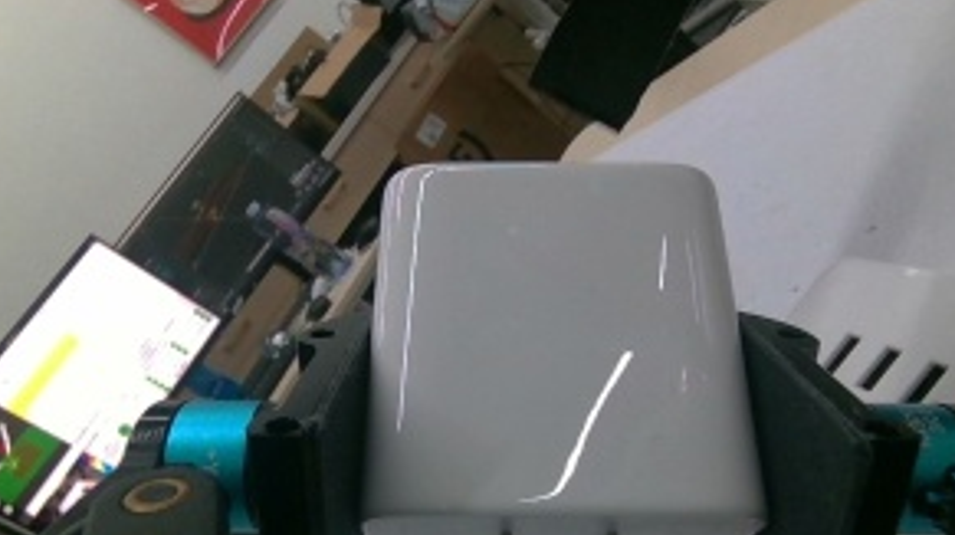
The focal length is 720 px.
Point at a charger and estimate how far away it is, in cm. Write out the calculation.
Location: (566, 444)
Edges: (369, 420), (749, 420)
Apparent span = 749 - 369 = 380 px
Real span: about 4.2 cm
Depth = focal length * real span / apparent span = 720 * 4.2 / 380 = 8.0 cm
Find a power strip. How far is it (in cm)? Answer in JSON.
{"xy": [933, 336], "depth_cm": 17.0}
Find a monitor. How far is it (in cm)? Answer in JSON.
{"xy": [24, 441], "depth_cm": 150.7}
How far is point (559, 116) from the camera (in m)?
2.828
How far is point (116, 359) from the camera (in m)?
1.612
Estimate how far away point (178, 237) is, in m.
1.704
